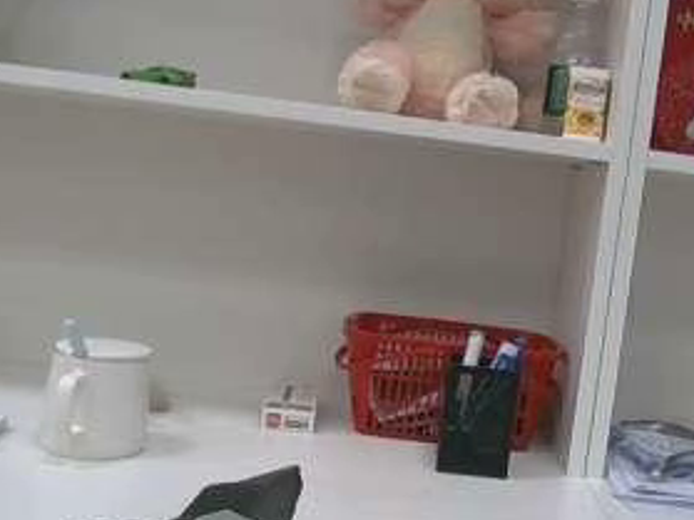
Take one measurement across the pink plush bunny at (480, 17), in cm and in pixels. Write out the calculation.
True size ≈ 22.5 cm
Edge pixels: (355, 1), (555, 28)
Size in pixels = √((555 - 355)² + (28 - 1)²) = 202 px
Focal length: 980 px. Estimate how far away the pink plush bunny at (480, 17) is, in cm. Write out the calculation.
Distance = focal length · true size / size in pixels = 980 · 22.5 / 202 = 109.2 cm
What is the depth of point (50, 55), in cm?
117.3
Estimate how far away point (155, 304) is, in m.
1.207
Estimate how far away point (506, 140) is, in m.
0.981
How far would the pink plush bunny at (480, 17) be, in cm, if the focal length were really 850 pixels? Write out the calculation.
Distance = focal length · true size / size in pixels = 850 · 22.5 / 202 = 94.7 cm
